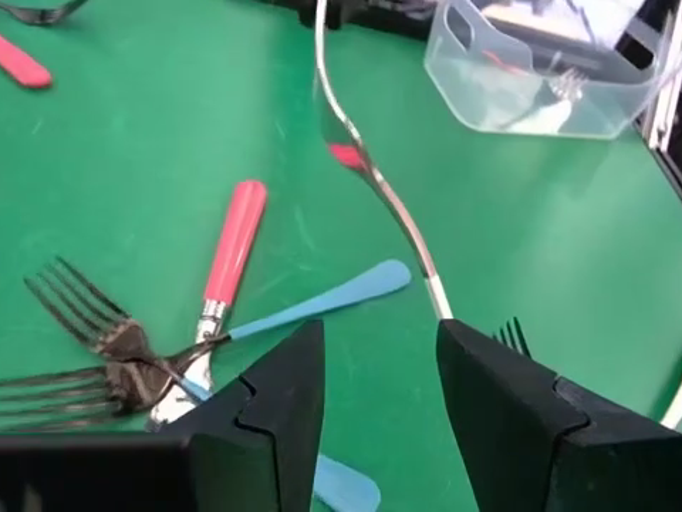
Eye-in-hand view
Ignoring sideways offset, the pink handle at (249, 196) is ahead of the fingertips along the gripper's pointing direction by 17.0 centimetres.
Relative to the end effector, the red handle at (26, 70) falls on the left.
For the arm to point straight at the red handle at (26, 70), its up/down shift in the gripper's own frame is 7.1 centimetres up.
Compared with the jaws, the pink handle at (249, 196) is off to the left.
